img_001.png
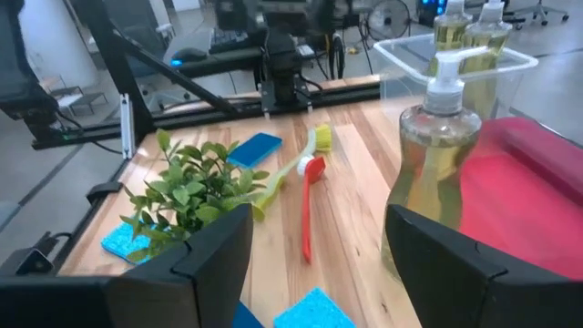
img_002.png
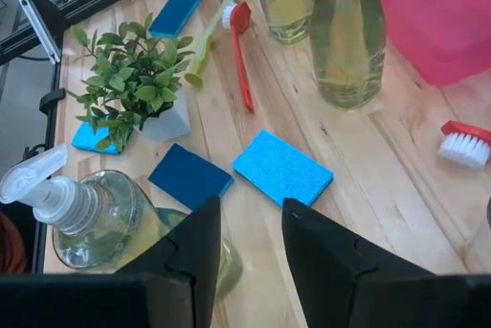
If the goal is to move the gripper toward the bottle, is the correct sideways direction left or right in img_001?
right
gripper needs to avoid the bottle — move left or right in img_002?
left
